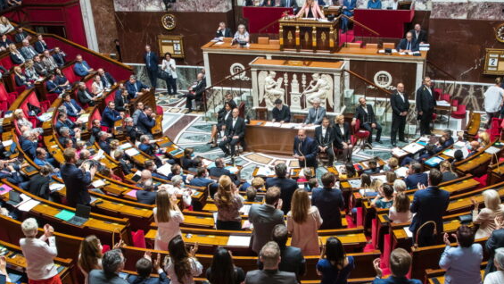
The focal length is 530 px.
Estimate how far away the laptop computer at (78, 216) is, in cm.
655.1
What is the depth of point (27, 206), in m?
7.016
